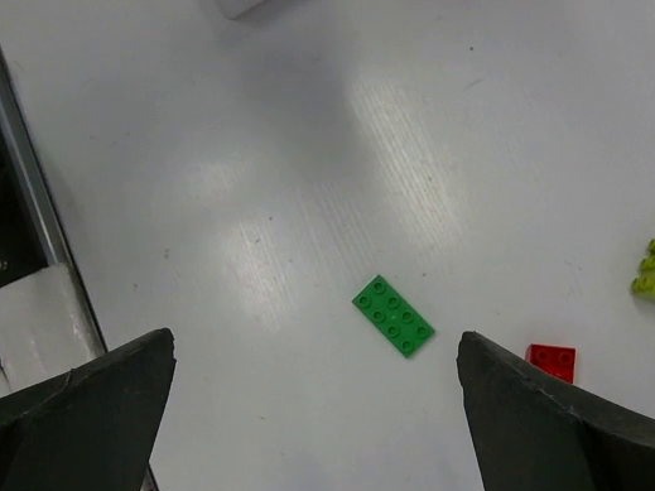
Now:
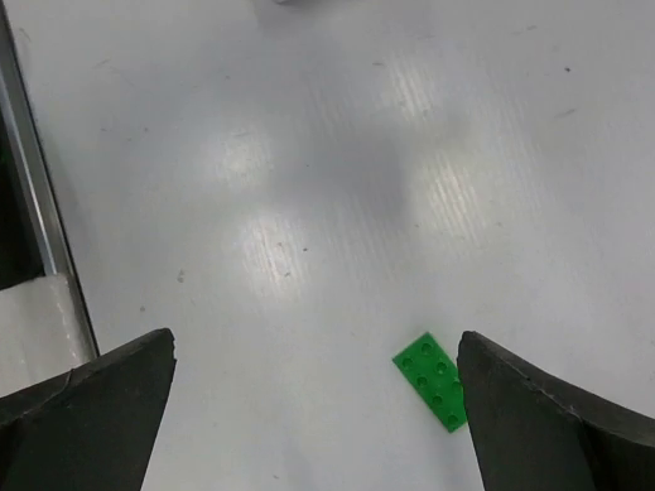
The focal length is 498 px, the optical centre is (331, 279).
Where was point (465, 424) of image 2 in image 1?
[419, 350]
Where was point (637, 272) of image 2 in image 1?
[546, 205]
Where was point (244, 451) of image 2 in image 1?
[233, 398]
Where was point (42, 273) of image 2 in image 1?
[45, 264]
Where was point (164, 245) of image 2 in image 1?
[150, 228]
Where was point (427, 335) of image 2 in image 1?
[378, 276]
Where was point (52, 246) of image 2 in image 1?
[52, 241]
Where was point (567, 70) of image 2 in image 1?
[471, 49]
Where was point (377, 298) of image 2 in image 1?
[335, 252]
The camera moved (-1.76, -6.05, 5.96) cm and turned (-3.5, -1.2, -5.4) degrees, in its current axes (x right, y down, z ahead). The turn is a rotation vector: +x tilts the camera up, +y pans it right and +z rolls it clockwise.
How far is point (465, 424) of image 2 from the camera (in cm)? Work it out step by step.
Match in image 1: (419, 350)
Lens distortion: small
Corrected for the turn = (419, 350) rotated by (3.5, 1.2, 5.4) degrees = (423, 328)
Disparity in y = 328 - 424 = -96 px
Pixels from centre = 328 - 279 = 49 px
Depth = (focal length × move down - pixels from centre × move ahead) / disparity = (498 × (-6.05) - 49 × 5.96) / (-96) = (-3012.9 - 292.04) / (-96) = -3304.94 / (-96) = 34.4 cm
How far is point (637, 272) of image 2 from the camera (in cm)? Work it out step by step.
Match in image 1: (546, 205)
Lens distortion: small
Corrected for the turn = (546, 205) rotated by (3.5, 1.2, 5.4) degrees = (568, 194)
Disparity in y = 194 - 272 = -78 px
Pixels from centre = 194 - 279 = -85 px
Depth = (focal length × move down - pixels from centre × move ahead) / disparity = (498 × (-6.05) - (-85) × 5.96) / (-78) = (-3012.9 - (-506.6)) / (-78) = -2506.3 / (-78) = 32.1 cm
